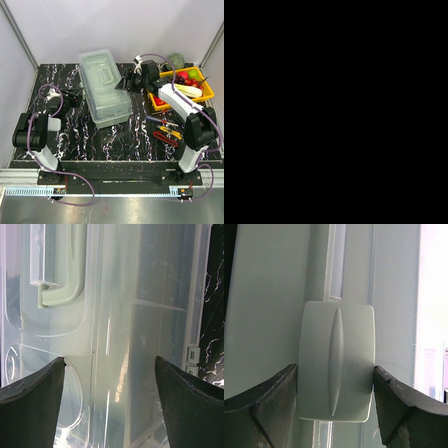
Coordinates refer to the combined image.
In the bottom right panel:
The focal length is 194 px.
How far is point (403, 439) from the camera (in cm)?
8.1
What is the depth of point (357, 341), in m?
0.14
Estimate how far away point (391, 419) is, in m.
0.10
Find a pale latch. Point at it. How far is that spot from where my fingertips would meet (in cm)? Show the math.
Where the fingertips would meet: pixel (334, 369), depth ≈ 14.9 cm
Pale latch: pixel (336, 361), depth ≈ 13.9 cm
Forward = object depth − fingertip depth = 13.9 − 14.9 = -1.0 cm
Right of the fingertips ≈ 0.2 cm
Down from the fingertips ≈ -0.8 cm
Total distance = √(forward² + right² + down²) = √((-1.0)² + 0.2² + (-0.8)²) = 1.3 cm
